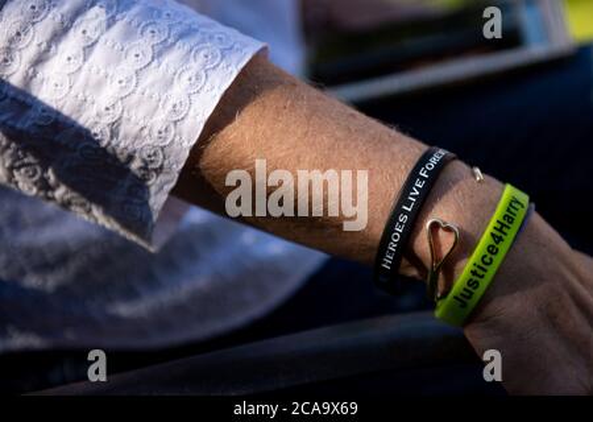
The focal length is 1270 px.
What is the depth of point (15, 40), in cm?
49.9
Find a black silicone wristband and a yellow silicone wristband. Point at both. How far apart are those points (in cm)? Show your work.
Black silicone wristband: pixel (406, 216), depth ≈ 50.0 cm
Yellow silicone wristband: pixel (485, 259), depth ≈ 49.7 cm
Offset in the image plane ≈ 3.5 cm
Depth offset = 50.0 - 49.7 = 0.3 cm
Straight-line distance = √(offset in the image plane² + depth offset²) = √(3.5² + 0.3²) = 3.5 cm
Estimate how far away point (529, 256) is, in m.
0.503
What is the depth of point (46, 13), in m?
0.499
